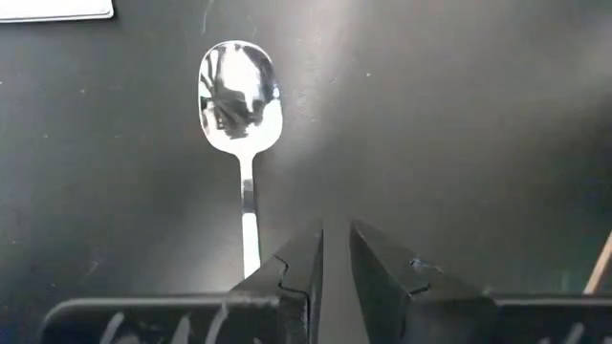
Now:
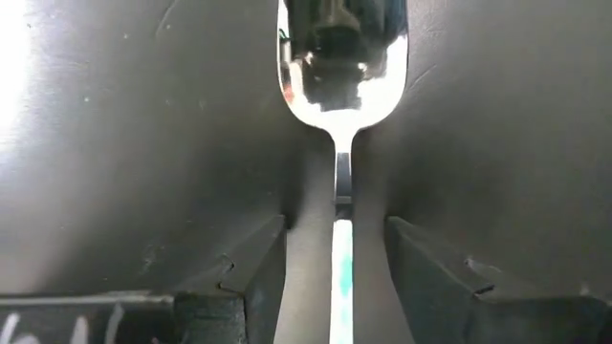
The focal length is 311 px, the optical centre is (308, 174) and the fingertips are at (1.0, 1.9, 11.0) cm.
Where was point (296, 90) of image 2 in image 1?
[212, 130]
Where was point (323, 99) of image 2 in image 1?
[230, 131]
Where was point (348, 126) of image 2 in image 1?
[248, 150]
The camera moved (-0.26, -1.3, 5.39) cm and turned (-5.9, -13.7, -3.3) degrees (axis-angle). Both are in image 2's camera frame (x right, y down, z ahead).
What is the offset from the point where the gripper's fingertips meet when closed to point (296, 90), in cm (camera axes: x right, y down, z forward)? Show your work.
In image 1: (212, 130)
Lens distortion: small
With the camera's turn undone = (212, 130) rotated by (5.9, 13.7, 3.3) degrees = (292, 96)
Disparity in y = 96 - 90 = 6 px, too small to triangulate
Estimated depth ~ 9.3 cm
Right of the camera = (x - centre x) * depth / focal length = (296 - 308) * 9.3 / 311 = -0.4 cm
Down from the camera = (y - centre y) * depth / focal length = (90 - 174) * 9.3 / 311 = -2.5 cm
Offset = (right, down, depth) - fingertips = (-0.4, -2.5, 9.3) - (1.0, 1.9, 11.0) = (-1.4, -4.4, -1.7) cm
Would closing now pinch that exact spot? no
